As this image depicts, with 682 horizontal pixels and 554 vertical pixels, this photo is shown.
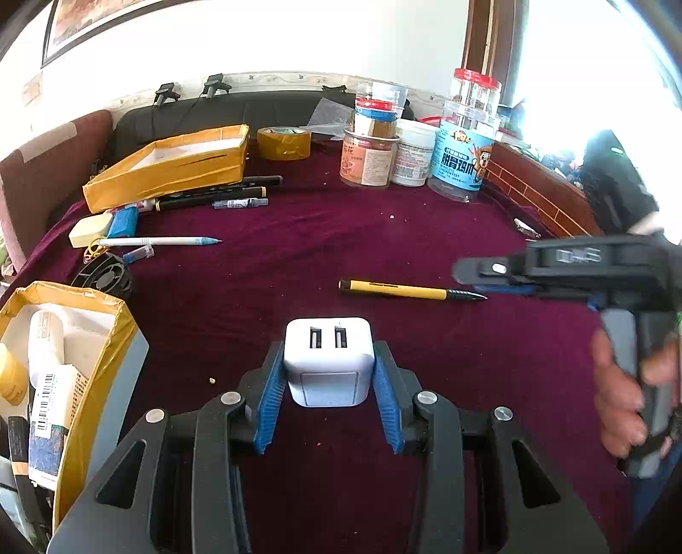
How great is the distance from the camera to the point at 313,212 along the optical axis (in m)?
0.299

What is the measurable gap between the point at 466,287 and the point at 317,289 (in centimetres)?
14.4

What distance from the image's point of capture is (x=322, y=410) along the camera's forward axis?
0.443 ft

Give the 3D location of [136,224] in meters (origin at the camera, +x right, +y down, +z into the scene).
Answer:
(-0.226, -0.065, 0.245)

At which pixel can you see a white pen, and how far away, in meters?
[157, 241], 0.221 meters

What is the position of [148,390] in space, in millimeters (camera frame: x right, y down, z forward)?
(-110, 68, 123)

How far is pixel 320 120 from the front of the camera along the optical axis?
115.5 centimetres

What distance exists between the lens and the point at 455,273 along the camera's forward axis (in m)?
0.173

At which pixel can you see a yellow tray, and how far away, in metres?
(170, 166), 0.244 metres

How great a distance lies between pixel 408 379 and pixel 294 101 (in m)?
1.471

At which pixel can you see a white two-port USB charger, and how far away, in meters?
[327, 360], 0.104 meters

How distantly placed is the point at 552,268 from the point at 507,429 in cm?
8.7

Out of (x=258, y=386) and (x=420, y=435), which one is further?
(x=258, y=386)

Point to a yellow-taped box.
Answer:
[64,341]

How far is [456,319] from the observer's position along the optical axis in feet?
0.649

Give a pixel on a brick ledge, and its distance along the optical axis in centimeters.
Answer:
(541, 196), 76.0 centimeters

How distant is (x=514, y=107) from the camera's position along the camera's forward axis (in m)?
0.780

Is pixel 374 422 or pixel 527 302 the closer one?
pixel 374 422

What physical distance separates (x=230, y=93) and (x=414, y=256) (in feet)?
4.805

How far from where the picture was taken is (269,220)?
0.276 m

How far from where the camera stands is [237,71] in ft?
3.609

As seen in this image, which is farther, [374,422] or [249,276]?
[249,276]
